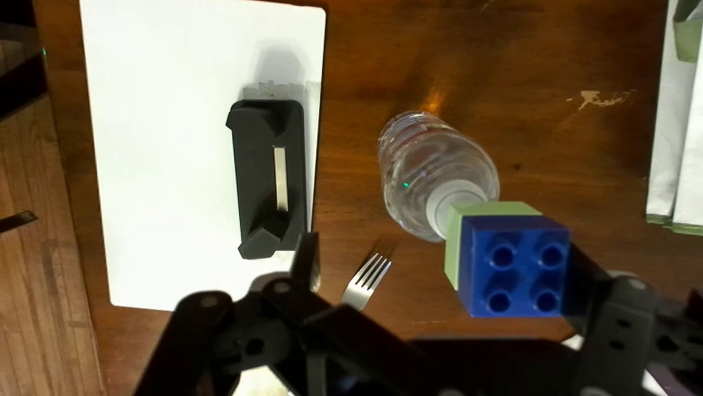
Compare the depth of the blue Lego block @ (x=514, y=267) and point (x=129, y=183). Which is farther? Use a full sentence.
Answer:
Seen from the camera, of the blue Lego block @ (x=514, y=267) and point (x=129, y=183) the further one is point (x=129, y=183).
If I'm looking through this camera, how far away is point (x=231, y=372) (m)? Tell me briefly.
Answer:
Point (x=231, y=372) appears at a camera distance of 0.111 m.
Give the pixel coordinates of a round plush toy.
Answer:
I don't see the round plush toy anywhere in the frame.
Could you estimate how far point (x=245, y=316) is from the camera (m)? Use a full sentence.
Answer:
Judging by eye, point (x=245, y=316) is 0.111 m from the camera.
